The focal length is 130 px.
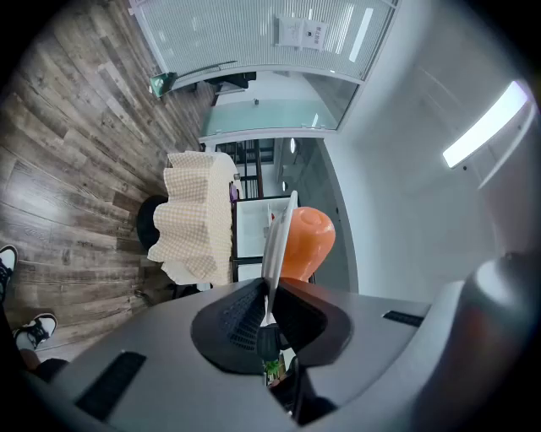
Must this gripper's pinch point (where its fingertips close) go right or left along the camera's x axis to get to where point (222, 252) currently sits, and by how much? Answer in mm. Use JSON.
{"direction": "left", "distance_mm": 233}

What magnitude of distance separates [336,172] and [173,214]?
77.92 inches

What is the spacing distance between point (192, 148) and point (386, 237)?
299.9 cm

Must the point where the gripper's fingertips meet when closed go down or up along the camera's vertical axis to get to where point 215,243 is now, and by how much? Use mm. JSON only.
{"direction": "down", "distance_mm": 68}

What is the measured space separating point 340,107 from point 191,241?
95.90 inches

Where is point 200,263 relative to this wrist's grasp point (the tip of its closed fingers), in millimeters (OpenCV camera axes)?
(-305, 158, 385)

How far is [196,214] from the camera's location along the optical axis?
0.45 m

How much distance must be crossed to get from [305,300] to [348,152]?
98.54 inches

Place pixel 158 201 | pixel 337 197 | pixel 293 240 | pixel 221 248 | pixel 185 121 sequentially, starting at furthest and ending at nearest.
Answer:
1. pixel 337 197
2. pixel 185 121
3. pixel 158 201
4. pixel 221 248
5. pixel 293 240

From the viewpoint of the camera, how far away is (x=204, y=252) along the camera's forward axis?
0.46 metres

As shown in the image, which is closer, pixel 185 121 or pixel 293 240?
pixel 293 240

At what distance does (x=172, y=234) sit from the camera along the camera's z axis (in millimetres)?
473

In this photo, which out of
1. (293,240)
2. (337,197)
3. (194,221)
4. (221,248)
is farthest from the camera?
(337,197)

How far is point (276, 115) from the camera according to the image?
174.9cm

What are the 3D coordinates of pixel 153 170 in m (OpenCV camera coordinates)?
(-0.959, -0.369, 0.810)

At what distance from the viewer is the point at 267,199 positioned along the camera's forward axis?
0.81 meters

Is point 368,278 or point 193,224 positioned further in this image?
point 368,278

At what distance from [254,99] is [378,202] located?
9.024 ft

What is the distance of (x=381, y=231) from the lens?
4.871 ft

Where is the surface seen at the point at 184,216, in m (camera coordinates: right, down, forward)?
(-0.323, 0.005, 0.436)

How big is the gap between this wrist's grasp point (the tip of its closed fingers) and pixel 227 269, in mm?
603

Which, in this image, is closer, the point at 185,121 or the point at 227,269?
the point at 227,269

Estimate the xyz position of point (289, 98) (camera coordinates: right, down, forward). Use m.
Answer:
(0.387, -2.239, 1.912)

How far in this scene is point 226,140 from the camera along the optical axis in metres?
1.73

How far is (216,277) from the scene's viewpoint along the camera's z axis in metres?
0.52

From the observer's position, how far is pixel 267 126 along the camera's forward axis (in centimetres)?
167.6

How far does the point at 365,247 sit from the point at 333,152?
59.89 inches
